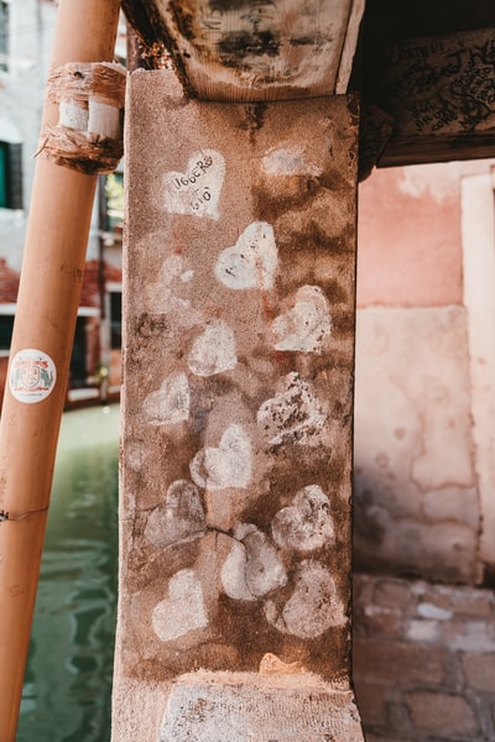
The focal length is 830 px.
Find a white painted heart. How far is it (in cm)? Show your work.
Pixel: (308, 604)
Opposite edges: (287, 632), (331, 575)
Span in the image = sqrt((331 - 287)^2 + (632 - 575)^2) = 72 px
Real span ≈ 8.9 cm
Distance = focal length * real span / span in the image = 830 * 8.9 / 72 = 102.6 cm
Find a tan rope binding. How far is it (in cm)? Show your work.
Pixel: (86, 116)
Opposite edges: (81, 171), (92, 63)
Span in the image = sqrt((92 - 81)^2 + (171 - 63)^2) = 109 px
Real span ≈ 14.8 cm
Distance = focal length * real span / span in the image = 830 * 14.8 / 109 = 112.7 cm
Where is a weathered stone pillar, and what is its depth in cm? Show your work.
Pixel: (236, 417)
Opposite edges: (232, 738), (241, 105)
Span in the image = sqrt((241 - 232)^2 + (738 - 105)^2) = 633 px
Real span ≈ 79.4 cm
Distance = focal length * real span / span in the image = 830 * 79.4 / 633 = 104.1 cm
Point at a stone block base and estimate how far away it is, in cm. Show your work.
Pixel: (259, 709)
Opposite edges: (167, 706), (358, 714)
Span in the image = sqrt((358 - 167)^2 + (714 - 706)^2) = 191 px
Real span ≈ 22.4 cm
Distance = focal length * real span / span in the image = 830 * 22.4 / 191 = 97.3 cm
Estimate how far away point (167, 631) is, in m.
1.03
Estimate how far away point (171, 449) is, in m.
1.04
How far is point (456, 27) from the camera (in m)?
1.16
